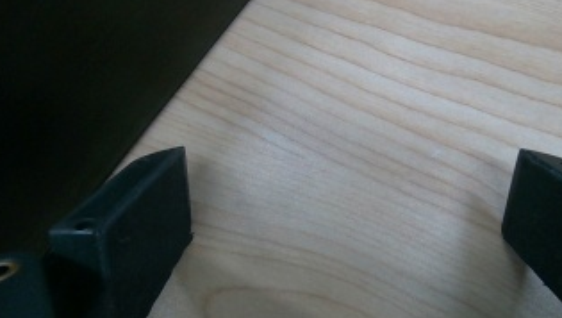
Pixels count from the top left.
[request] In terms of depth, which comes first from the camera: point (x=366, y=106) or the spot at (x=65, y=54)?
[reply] spot at (x=65, y=54)
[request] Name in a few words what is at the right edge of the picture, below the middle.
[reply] A black gripper finger
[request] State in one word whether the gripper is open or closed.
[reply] Open
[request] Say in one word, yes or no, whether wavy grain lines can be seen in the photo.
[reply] Yes
